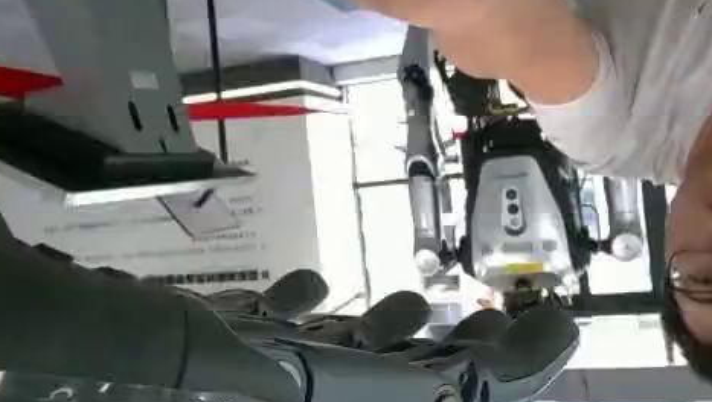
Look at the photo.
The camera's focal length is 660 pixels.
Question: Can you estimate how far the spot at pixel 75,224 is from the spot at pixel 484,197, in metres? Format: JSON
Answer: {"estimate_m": 4.394}

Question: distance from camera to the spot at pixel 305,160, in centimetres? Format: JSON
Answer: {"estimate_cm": 504.3}

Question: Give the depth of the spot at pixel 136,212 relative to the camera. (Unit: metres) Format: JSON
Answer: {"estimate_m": 5.277}

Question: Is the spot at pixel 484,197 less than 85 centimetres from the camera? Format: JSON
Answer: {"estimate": false}

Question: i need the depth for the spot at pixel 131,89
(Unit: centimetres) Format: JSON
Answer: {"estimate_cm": 104.9}

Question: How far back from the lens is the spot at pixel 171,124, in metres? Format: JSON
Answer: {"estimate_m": 1.115}

